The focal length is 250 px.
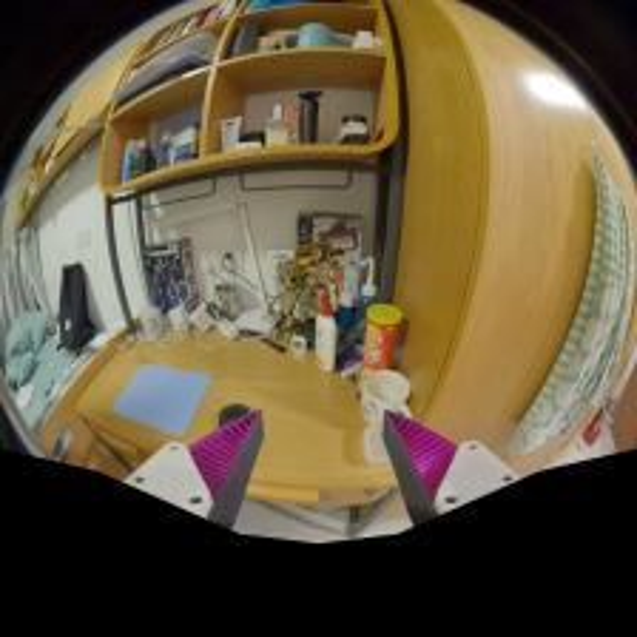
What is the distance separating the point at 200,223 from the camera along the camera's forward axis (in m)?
0.773

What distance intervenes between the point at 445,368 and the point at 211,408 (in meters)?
0.492

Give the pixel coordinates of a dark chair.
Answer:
(75, 302)

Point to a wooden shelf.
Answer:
(257, 100)

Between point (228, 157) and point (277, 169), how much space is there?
0.165 meters

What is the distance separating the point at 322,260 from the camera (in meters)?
0.746

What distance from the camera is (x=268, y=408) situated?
52.9cm

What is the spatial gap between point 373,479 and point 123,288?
949 mm

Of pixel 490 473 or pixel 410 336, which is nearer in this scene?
pixel 490 473

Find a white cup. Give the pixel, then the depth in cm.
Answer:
(385, 393), 50.8 cm

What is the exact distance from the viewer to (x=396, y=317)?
1.544ft

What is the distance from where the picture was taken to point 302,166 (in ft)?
1.840

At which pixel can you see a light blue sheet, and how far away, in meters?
[163, 396], 0.524 meters

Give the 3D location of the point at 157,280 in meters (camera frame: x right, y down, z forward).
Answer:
(-0.613, -0.143, 0.795)

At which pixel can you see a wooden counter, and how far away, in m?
(271,399), 0.551 m

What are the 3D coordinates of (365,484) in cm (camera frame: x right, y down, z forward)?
(8.2, 29.4, 36.0)

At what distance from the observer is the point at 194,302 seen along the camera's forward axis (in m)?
0.874

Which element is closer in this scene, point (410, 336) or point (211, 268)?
point (410, 336)

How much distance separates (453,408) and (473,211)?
11.70 inches

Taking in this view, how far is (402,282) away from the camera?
1.809 feet

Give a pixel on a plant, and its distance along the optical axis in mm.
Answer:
[291, 297], 758 mm

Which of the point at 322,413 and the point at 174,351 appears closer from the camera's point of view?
the point at 322,413

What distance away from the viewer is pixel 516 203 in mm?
193
